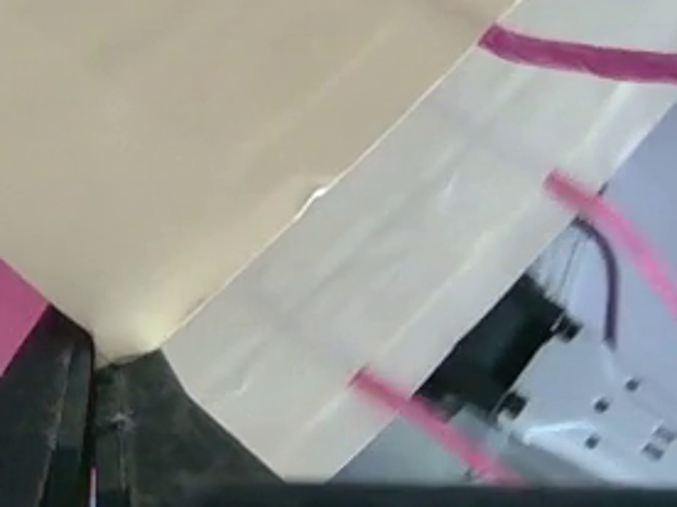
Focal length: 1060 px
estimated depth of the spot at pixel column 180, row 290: 4.9 inches.
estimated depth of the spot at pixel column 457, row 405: 22.5 inches.
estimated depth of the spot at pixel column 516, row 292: 22.8 inches.
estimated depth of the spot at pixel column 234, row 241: 5.1 inches.
